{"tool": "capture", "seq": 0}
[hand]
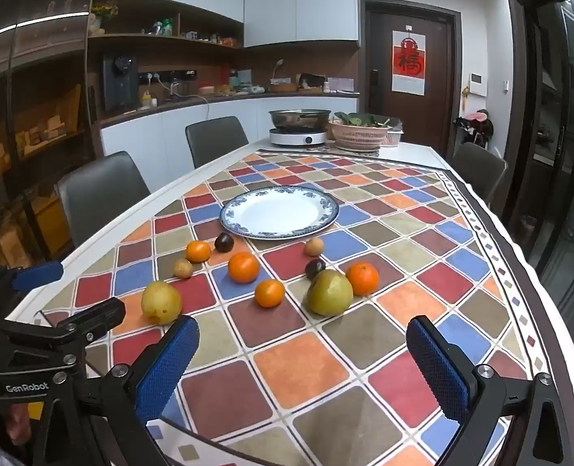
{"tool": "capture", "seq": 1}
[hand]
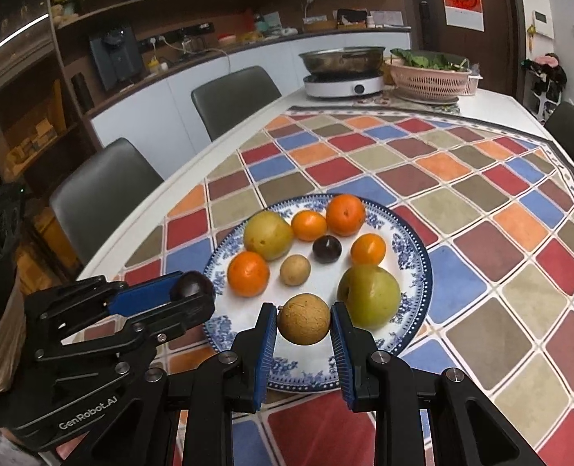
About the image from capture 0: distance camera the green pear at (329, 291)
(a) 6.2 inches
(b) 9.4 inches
(b) 9.4 inches
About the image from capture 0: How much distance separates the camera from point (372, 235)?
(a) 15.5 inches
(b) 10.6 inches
(a) 15.5 inches
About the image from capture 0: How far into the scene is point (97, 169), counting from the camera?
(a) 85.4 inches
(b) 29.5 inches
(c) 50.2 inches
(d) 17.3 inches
(b) 29.5 inches
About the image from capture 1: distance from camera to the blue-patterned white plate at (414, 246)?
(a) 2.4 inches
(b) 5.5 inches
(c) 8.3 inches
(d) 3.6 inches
(c) 8.3 inches
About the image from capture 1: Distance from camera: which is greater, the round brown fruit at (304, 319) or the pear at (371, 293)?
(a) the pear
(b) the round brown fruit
(a) the pear
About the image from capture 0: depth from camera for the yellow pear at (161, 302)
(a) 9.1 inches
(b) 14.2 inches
(a) 9.1 inches
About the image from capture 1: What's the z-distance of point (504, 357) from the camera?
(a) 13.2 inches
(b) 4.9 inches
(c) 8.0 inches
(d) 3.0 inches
(b) 4.9 inches
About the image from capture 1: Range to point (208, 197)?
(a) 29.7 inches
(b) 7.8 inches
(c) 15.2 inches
(c) 15.2 inches
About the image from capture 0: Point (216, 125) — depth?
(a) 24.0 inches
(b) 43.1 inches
(b) 43.1 inches
